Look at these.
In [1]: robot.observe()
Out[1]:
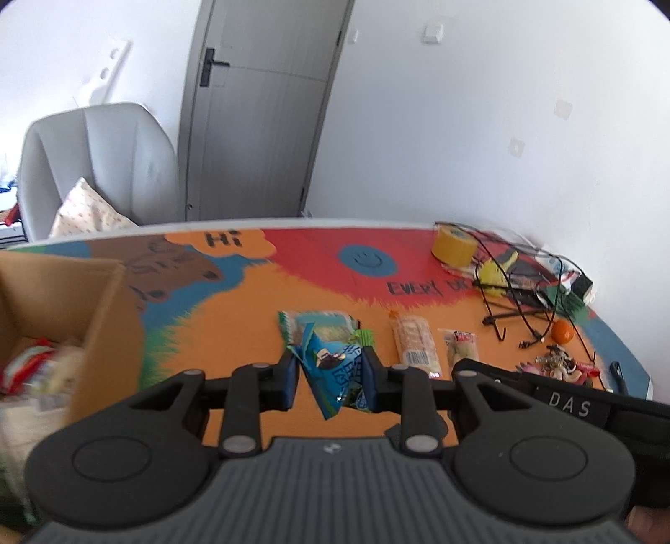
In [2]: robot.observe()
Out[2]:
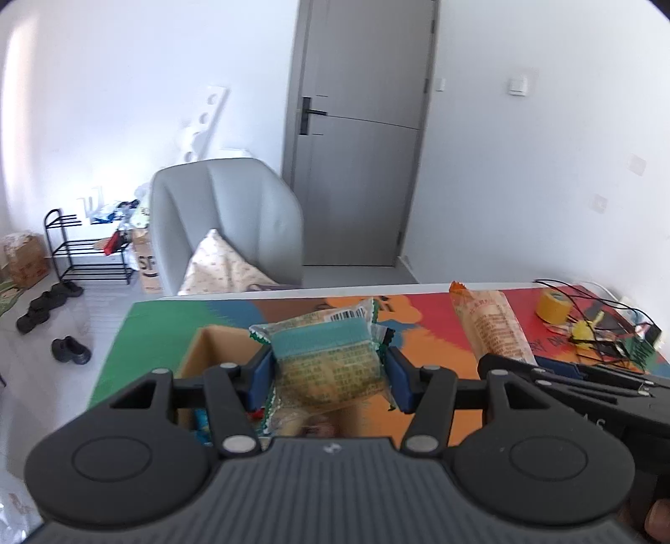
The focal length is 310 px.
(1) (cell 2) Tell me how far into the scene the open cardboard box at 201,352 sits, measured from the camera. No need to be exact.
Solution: ~284 mm.
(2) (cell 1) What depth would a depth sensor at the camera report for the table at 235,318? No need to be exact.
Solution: ~316 mm.
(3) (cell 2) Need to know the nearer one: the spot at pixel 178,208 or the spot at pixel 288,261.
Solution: The spot at pixel 178,208.
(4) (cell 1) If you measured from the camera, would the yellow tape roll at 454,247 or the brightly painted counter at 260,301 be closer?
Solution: The brightly painted counter.
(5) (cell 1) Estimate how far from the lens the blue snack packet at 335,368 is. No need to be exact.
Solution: ~130 mm.
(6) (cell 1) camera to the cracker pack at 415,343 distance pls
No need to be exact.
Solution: ~309 mm.
